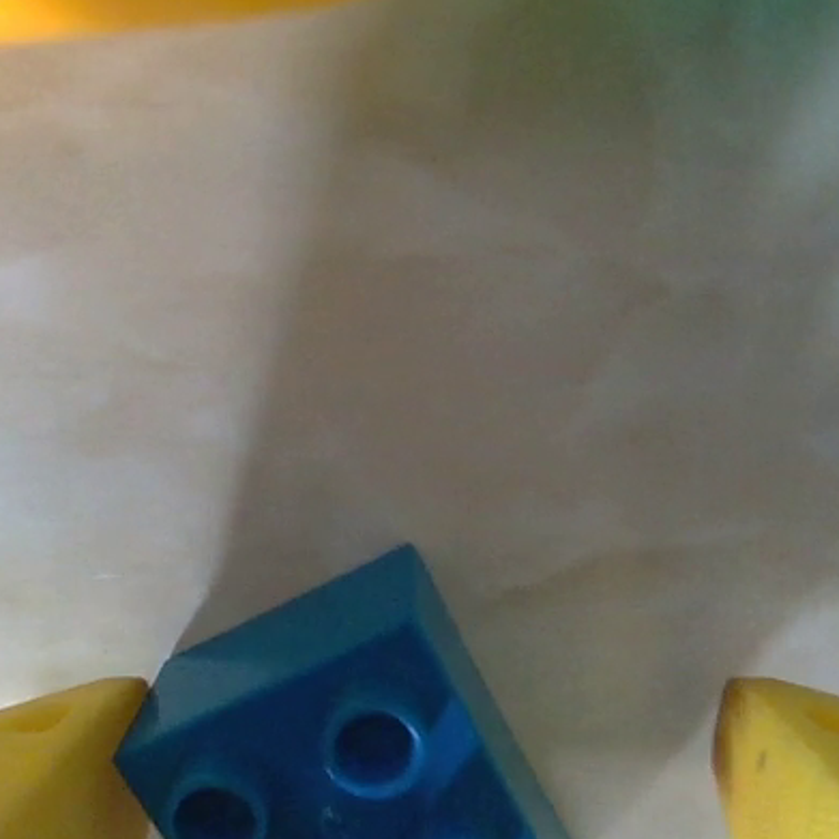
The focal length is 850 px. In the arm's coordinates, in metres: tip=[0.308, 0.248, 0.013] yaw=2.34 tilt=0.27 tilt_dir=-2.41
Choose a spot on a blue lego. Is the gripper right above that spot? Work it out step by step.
Blue lego: pixel (320, 758)
Where the gripper would land: (439, 720)
Offset right in the image ≈ -0.011 m
Offset up in the image ≈ 0.005 m (measured in the arm's xy plane; from this camera angle, the point appears below the landing spot)
Image right, in the arm's axes = (cos(yaw), sin(yaw)) = (cos(2.34), sin(2.34)) = (-0.696, 0.718)
Image up, in the arm's axes = (-sin(yaw), cos(yaw)) = (-0.718, -0.696)
Move = offset right × image right + offset up × image up = -0.011 × (-0.696, 0.718) + 0.005 × (-0.718, -0.696) = (0.004, -0.011) m
New position = tip + move = (0.308, 0.248) + (0.004, -0.011) = (0.312, 0.237) m
Distance to move = √(0.004² + (-0.011)²) = 0.012 m
Lined up (within 0.02 m)? 0.012 < 0.02, so yes
